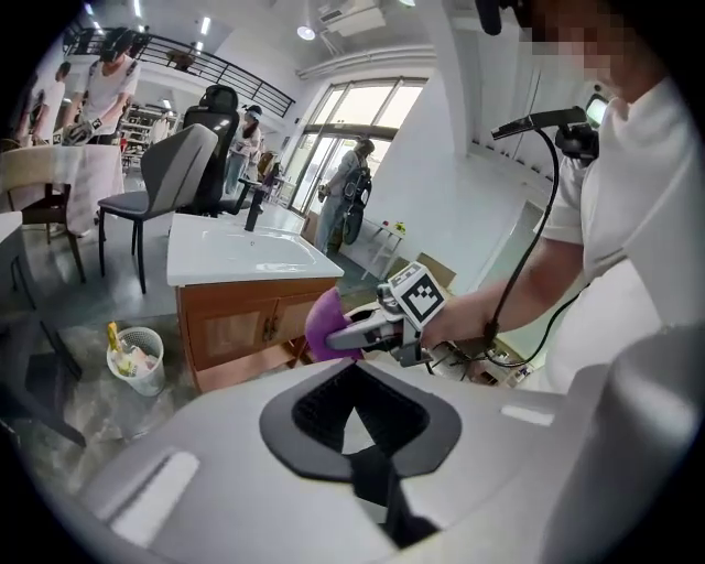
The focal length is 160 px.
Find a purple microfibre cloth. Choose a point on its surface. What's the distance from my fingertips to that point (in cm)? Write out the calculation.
Where the fingertips would meet: at (363, 356), depth ~ 11.0 cm
Purple microfibre cloth: at (326, 317), depth ~ 26.1 cm
Ahead = object depth - fingertip depth = 26.1 - 11.0 = 15.1 cm
Right of the fingertips ~ -4.9 cm
Down from the fingertips ~ 0.7 cm
Total distance = sqrt(ahead**2 + right**2 + down**2) = sqrt(15.1**2 + (-4.9)**2 + 0.7**2) = 15.9 cm
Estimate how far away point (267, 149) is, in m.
4.368
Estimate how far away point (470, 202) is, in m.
2.143
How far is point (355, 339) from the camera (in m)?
0.236
